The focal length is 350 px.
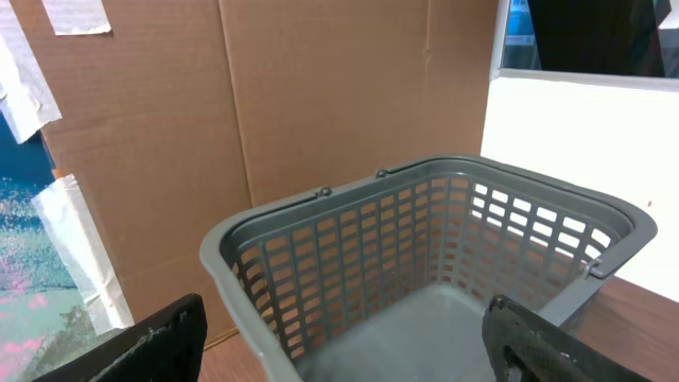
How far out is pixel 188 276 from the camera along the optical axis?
49.5 cm

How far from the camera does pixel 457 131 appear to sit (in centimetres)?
76.9

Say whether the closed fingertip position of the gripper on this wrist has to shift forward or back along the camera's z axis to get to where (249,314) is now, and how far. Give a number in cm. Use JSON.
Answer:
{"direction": "forward", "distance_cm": 15.8}

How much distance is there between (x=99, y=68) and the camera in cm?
35.8

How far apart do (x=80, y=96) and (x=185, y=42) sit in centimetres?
12.4

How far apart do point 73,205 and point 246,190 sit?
0.205 m

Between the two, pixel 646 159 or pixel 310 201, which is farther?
pixel 646 159

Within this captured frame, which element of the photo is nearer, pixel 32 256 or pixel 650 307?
pixel 32 256

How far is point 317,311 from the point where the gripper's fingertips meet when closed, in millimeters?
414

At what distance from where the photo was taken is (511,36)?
0.752 m

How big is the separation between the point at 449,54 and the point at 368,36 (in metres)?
0.211

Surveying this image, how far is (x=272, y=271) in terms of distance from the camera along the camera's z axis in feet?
1.369

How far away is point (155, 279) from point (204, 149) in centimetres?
19.2

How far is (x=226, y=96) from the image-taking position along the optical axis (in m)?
0.446

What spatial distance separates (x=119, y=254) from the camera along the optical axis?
43.0 centimetres

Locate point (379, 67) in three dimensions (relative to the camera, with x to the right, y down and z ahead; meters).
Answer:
(0.062, -0.208, 0.578)

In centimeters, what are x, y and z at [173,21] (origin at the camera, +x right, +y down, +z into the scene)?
(-19.0, -19.1, 38.4)

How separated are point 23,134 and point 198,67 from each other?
0.189m

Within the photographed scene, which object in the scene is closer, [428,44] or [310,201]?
[310,201]

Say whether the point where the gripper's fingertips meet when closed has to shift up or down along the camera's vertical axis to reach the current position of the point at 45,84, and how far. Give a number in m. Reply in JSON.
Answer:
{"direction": "up", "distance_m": 0.140}

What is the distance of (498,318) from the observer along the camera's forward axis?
0.087 meters

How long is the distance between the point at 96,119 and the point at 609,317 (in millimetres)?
821

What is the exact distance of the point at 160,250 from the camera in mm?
459

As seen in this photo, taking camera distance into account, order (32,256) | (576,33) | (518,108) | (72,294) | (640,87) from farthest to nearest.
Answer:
(518,108), (576,33), (640,87), (72,294), (32,256)

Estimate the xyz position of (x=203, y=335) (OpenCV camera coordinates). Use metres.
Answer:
(-0.041, 0.043, 0.102)

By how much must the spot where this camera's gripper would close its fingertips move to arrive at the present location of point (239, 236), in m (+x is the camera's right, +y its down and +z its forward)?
(-0.113, 0.015, 0.285)

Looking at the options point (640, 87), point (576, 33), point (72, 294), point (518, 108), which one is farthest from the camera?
point (518, 108)
